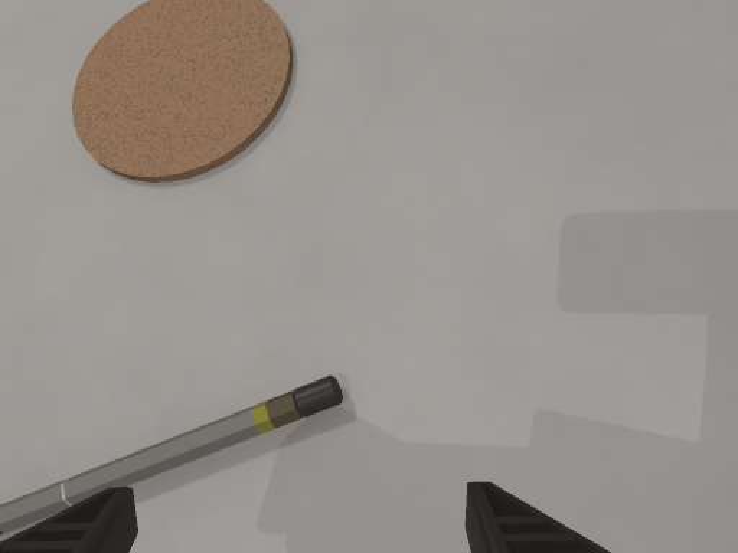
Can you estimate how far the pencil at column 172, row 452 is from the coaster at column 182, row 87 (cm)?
They're about 13.5 cm apart.
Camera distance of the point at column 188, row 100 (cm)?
The depth is 23.2 cm.
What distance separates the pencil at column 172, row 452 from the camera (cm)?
The camera is 18.0 cm from the pencil at column 172, row 452.
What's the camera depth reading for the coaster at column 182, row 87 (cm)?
It's roughly 23.5 cm from the lens.
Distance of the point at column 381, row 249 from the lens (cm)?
That's 19.9 cm.
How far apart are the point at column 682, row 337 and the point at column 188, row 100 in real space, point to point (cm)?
roughly 18.4 cm
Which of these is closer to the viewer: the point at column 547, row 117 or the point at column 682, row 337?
It's the point at column 682, row 337.
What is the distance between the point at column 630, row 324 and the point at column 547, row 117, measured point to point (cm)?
My estimate is 7.3 cm.
